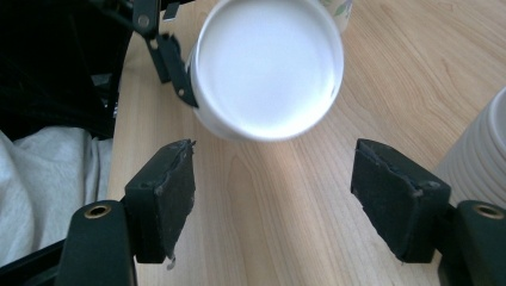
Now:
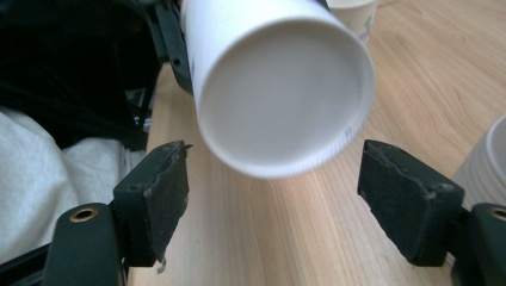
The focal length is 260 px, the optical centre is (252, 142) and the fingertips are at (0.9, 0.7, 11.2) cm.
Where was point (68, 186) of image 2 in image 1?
[16, 183]
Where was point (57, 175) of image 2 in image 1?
[2, 172]
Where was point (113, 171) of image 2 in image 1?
[76, 162]
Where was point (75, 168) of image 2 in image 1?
[29, 162]
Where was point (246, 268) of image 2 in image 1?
[225, 263]
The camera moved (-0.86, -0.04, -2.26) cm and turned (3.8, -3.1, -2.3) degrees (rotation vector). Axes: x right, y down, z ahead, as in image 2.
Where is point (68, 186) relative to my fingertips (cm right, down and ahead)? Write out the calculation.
Same point in image 1: (16, 183)
Lens distortion: small
Without the rotation = (16, 183) rotated by (-3.8, 3.1, 2.3) degrees = (36, 190)
Shift in x = 36 - 68 = -32 px
Pixels from centre = 36 - 252 = -216 px
Depth = (focal length * move right - pixels from centre * move ahead) / shift = (260 * (-0.86) - (-216) * (-2.26)) / (-32) = (-223.6 - 488.16) / (-32) = -711.76 / (-32) = 22.2 cm
Right of the camera: about -15.9 cm
Down from the camera: about 3.8 cm
From the fingertips = (right, down, depth) - fingertips = (-15.9, 3.8, 22.2) - (0.9, 0.7, 11.2) = (-16.8, 3.1, 11.0) cm
Between the fingers? no
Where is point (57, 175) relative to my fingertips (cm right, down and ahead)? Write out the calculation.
Same point in image 1: (2, 172)
Lens distortion: small
Without the rotation = (2, 172) rotated by (-3.8, 3.1, 2.3) degrees = (25, 178)
Shift in x = 25 - 57 = -32 px
Pixels from centre = 25 - 252 = -227 px
Depth = (focal length * move right - pixels from centre * move ahead) / shift = (260 * (-0.86) - (-227) * (-2.26)) / (-32) = (-223.6 - 513.02) / (-32) = -736.62 / (-32) = 23.0 cm
Right of the camera: about -17.4 cm
Down from the camera: about 3.0 cm
From the fingertips = (right, down, depth) - fingertips = (-17.4, 3.0, 23.0) - (0.9, 0.7, 11.2) = (-18.3, 2.3, 11.8) cm
Between the fingers? no
